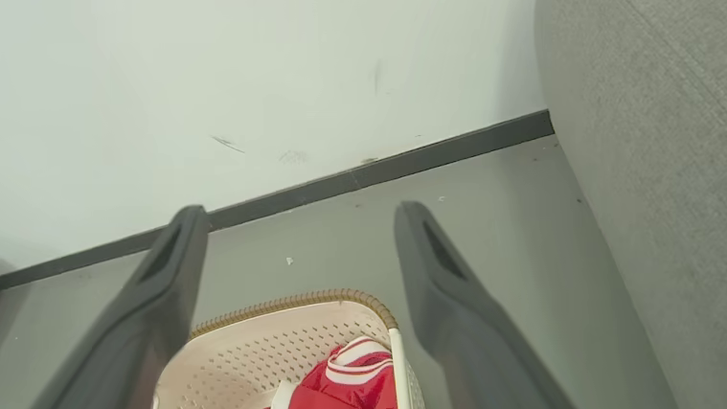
camera to the spot at <456, 207> distance pls
I need it in centimetres. Leave out the unit. 68.0
What's the difference between how far the spot at <509, 170> is and how far the spot at <703, 306> is from the camera? I need it in centimetres. Leave out the unit. 43.2
For this image, determine the depth of the spot at <670, 338>. I need it in centimetres. Leave out the unit. 30.8
